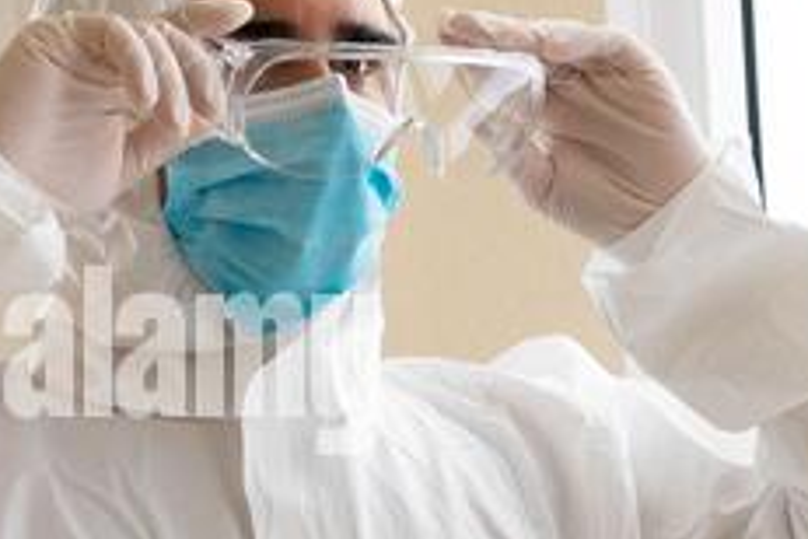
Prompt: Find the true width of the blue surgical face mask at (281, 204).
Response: around 0.14 metres

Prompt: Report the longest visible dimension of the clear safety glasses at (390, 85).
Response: around 0.18 metres

